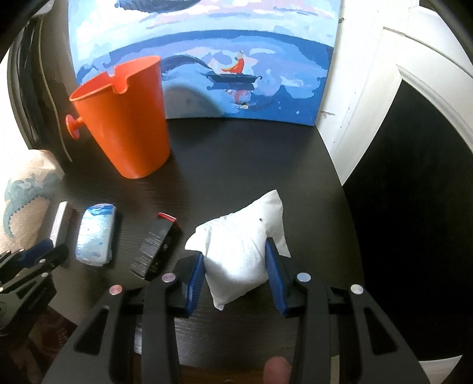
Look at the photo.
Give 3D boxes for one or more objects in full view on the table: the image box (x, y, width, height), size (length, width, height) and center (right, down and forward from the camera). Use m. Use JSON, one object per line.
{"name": "black small box", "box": [129, 213, 51, 68], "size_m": [0.069, 0.025, 0.022], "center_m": [-0.081, 0.058, 0.168]}

